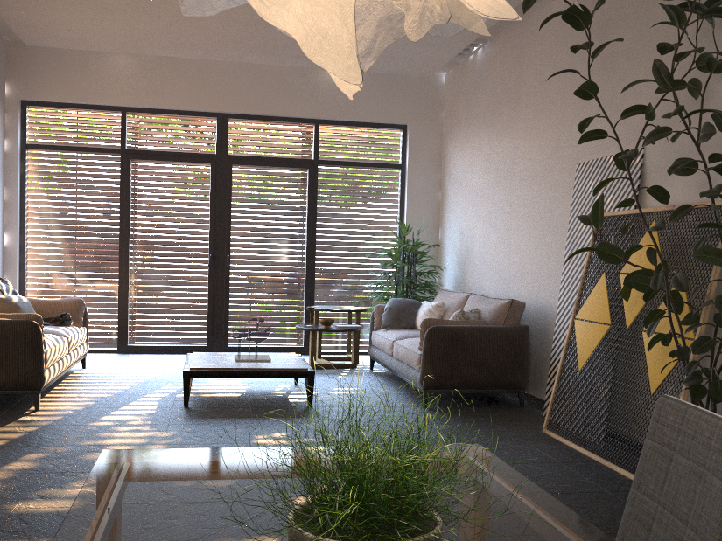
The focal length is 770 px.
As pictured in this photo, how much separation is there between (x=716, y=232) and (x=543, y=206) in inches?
93.5

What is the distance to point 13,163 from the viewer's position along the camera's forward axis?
8826 millimetres

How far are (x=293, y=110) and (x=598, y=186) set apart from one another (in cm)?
578

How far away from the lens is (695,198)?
15.2ft

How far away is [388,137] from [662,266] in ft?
20.2

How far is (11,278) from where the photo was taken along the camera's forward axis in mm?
8844

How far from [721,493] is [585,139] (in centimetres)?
304

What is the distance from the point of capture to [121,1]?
6.91 m

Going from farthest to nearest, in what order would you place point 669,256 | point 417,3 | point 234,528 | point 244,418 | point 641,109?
point 244,418 → point 669,256 → point 641,109 → point 234,528 → point 417,3

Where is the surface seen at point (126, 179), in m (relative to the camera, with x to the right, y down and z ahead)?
(-2.76, -1.07, 9.15)

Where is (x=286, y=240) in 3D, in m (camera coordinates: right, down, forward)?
(-0.92, -0.37, 9.61)

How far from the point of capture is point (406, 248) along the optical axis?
899cm

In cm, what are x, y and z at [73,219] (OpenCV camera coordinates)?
(-338, -59, 912)

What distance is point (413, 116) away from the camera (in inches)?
382

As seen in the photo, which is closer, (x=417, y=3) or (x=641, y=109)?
(x=417, y=3)

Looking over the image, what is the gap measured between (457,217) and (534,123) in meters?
2.25

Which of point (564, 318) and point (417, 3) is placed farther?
point (564, 318)

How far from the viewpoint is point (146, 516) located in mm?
1457

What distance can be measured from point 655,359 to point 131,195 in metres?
6.65

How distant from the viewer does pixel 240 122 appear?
9.46 m

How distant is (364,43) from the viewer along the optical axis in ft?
4.44

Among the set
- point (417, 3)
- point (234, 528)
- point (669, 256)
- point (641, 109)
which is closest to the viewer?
point (417, 3)

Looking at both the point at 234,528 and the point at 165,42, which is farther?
the point at 165,42
